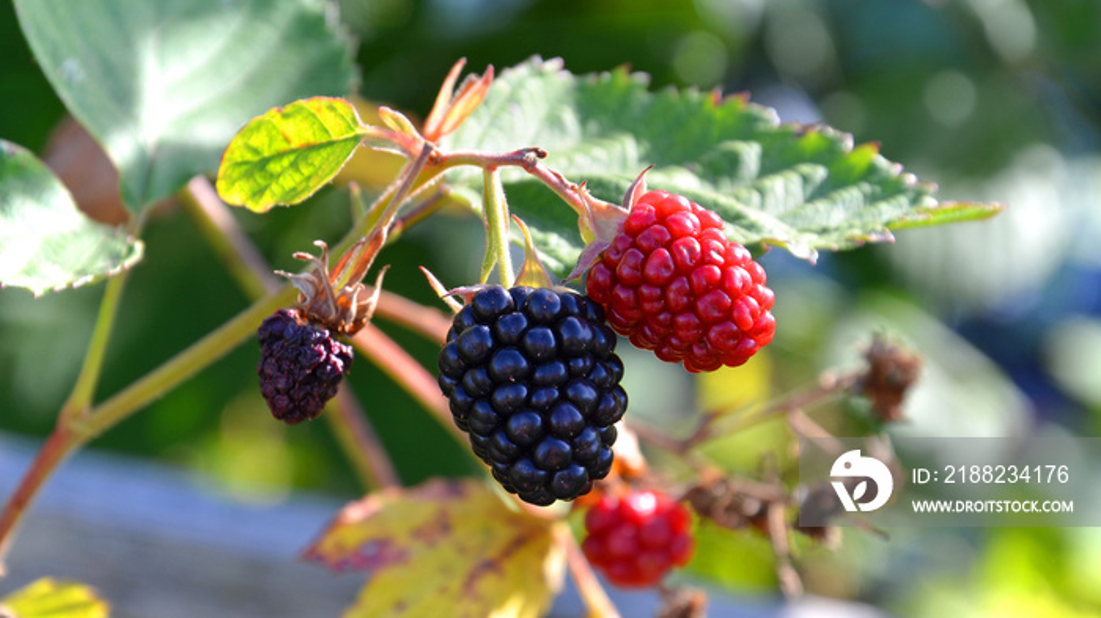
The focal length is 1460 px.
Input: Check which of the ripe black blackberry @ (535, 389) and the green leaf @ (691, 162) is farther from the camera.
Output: The green leaf sits farther back.
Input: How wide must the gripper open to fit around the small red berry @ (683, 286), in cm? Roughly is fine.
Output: Around 2 cm across.
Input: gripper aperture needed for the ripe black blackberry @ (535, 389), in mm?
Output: Around 18 mm across.
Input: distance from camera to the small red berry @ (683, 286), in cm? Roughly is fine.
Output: The depth is 16 cm.
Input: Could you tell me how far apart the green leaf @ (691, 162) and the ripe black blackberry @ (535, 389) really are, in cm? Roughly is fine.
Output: I get 5 cm.
